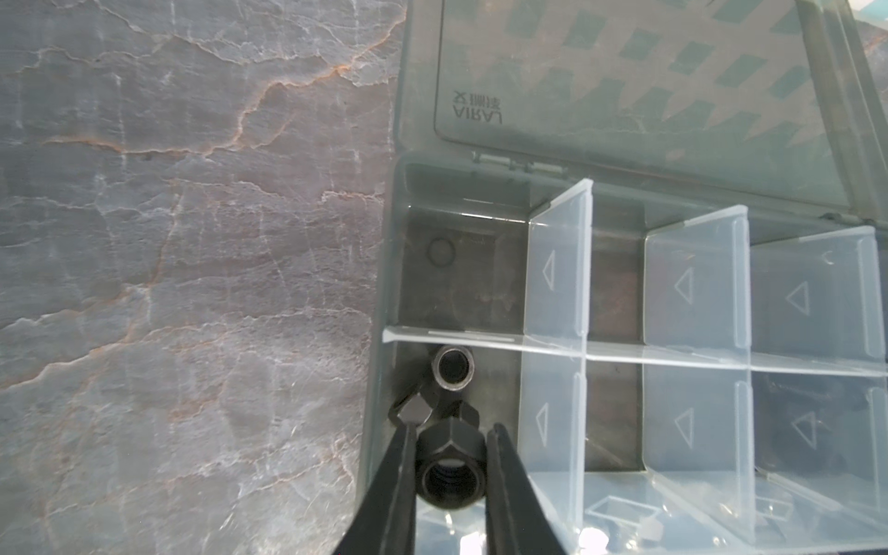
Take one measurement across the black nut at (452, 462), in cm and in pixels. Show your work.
Actual size ≈ 1.8 cm
Opposite edges: (416, 462), (485, 463)
Apparent size = √((485 − 416)² + (463 − 462)²) = 69 px
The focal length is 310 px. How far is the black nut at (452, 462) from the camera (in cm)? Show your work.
Distance = focal length × actual size / apparent size = 310 × 1.8 / 69 = 8.1 cm
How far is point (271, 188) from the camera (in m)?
0.156
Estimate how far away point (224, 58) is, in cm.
15.9
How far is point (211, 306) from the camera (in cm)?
14.6
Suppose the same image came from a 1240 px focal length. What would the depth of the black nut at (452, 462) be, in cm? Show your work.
Distance = focal length × actual size / apparent size = 1240 × 1.8 / 69 = 32.3 cm
